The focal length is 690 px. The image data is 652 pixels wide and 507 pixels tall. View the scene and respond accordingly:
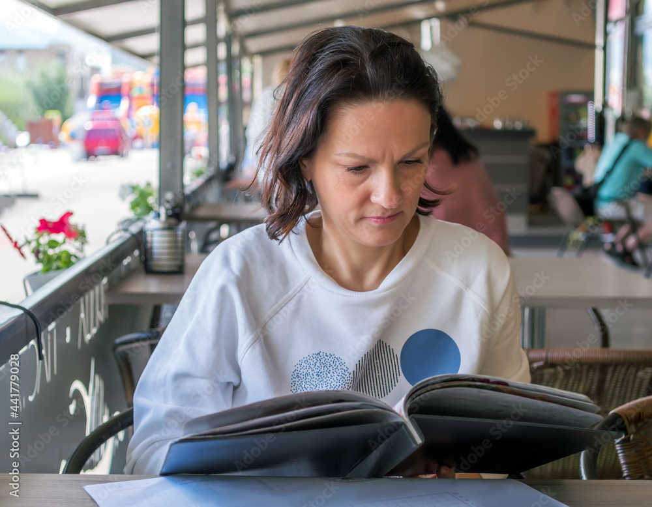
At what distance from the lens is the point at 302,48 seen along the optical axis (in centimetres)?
120

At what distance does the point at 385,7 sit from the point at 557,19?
3.87 meters

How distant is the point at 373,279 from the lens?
1256 mm

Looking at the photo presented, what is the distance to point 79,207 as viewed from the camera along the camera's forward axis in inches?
91.3

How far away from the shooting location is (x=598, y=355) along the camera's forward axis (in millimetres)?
1470

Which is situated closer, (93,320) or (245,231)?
(245,231)

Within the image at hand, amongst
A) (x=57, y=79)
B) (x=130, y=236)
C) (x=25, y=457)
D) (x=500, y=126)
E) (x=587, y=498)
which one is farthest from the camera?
(x=500, y=126)

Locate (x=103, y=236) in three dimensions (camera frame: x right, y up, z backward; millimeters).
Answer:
(-825, 62, -2582)

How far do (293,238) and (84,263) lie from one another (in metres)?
0.97

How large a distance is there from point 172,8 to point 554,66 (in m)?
10.1

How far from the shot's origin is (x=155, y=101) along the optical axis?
139 inches

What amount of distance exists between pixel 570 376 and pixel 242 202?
3.60 meters

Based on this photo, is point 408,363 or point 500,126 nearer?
point 408,363

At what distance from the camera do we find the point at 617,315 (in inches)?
186

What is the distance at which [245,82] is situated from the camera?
34.9 feet

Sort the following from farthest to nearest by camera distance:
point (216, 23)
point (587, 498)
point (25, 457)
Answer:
point (216, 23) → point (25, 457) → point (587, 498)

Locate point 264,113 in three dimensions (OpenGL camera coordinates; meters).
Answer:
(-0.39, 0.89, -4.40)

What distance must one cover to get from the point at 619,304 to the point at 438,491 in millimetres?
1529

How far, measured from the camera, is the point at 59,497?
0.80 metres

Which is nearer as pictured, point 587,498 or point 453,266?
point 587,498

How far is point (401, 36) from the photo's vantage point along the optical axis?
1270mm

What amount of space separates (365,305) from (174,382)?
34cm

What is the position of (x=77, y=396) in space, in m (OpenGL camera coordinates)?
(-0.67, -0.38, -1.86)
